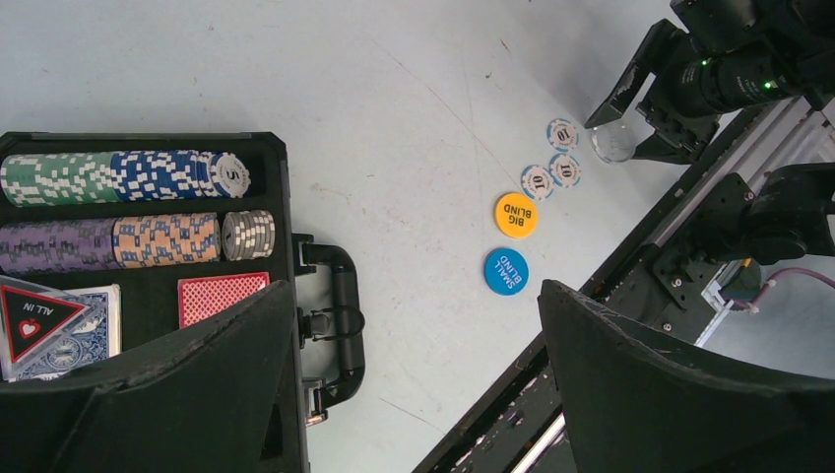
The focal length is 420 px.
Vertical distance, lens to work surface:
41.7cm
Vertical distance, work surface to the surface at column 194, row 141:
5.4cm
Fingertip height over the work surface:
27.1cm
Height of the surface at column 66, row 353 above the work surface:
6.1cm
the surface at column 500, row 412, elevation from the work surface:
0.0cm
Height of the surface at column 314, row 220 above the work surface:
0.0cm
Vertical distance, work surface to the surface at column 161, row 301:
5.5cm
